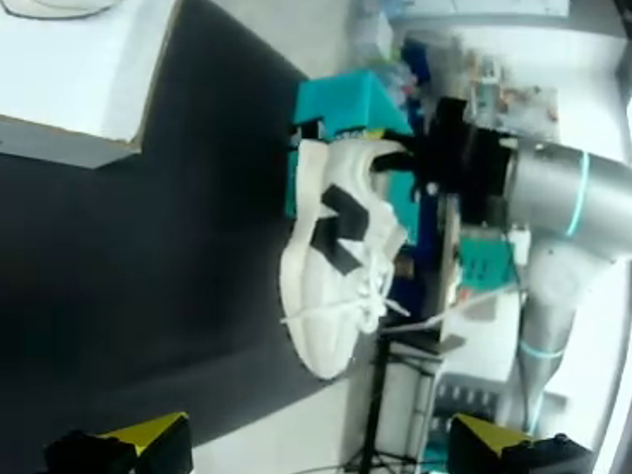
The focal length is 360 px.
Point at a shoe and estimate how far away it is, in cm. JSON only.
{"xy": [343, 248], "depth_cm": 36.9}
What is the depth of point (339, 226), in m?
0.369
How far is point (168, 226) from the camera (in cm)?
44.3
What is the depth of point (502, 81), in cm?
291.9
